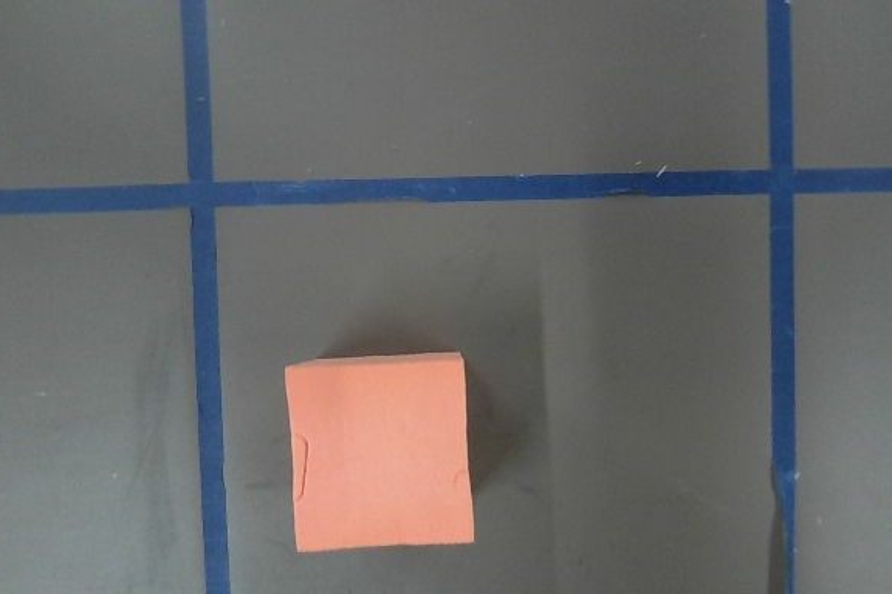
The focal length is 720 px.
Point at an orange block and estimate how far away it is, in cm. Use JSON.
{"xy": [378, 421], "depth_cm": 23.7}
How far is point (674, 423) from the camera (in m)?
0.295
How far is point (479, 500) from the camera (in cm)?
29.7
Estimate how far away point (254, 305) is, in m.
0.288
